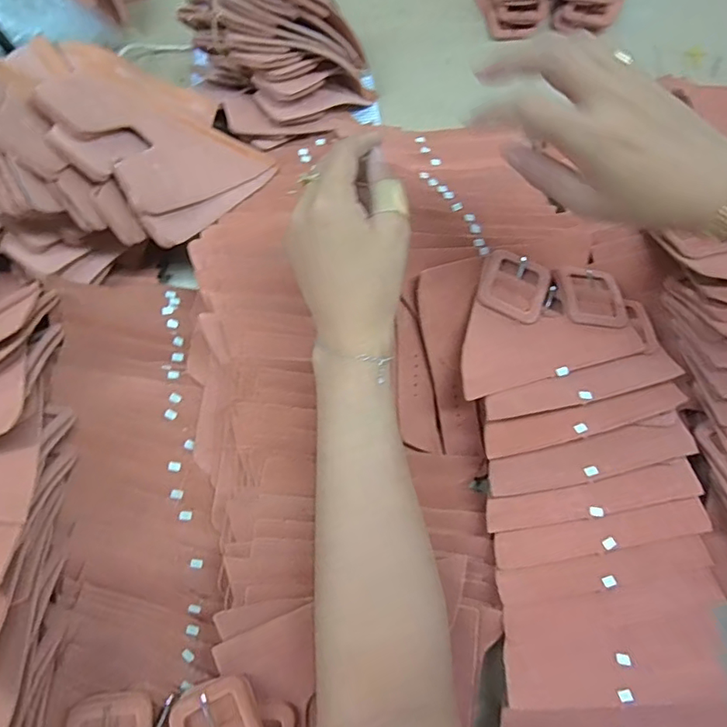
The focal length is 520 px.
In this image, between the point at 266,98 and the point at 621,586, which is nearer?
the point at 621,586

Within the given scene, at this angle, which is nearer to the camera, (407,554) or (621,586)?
(407,554)

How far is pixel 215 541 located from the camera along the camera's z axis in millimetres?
360

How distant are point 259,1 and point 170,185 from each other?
0.546ft

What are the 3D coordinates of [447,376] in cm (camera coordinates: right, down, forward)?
(6.1, 0.8, 38.6)

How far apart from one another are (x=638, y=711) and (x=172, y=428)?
341 mm

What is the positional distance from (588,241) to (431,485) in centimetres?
22.7

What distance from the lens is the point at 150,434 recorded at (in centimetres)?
36.0

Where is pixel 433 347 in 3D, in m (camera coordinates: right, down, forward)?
(0.050, -0.013, 0.378)

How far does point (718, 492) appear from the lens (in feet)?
1.251

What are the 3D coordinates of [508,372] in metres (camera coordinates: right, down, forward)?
(0.100, 0.004, 0.365)

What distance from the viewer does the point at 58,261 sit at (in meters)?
0.374

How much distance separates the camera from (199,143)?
0.397 m

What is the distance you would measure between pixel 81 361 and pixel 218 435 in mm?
107

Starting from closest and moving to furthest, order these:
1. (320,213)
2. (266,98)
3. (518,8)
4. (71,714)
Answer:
(320,213) → (71,714) → (266,98) → (518,8)

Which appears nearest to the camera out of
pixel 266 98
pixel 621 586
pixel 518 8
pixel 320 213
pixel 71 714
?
pixel 320 213

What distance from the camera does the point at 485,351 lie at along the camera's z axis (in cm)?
36.2

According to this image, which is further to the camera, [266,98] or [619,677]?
[266,98]

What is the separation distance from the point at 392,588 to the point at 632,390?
0.705ft

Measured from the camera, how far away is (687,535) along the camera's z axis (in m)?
0.359

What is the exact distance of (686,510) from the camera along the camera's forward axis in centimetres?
36.1

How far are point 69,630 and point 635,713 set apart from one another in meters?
0.343

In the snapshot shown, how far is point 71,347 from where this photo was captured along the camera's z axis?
0.350 metres
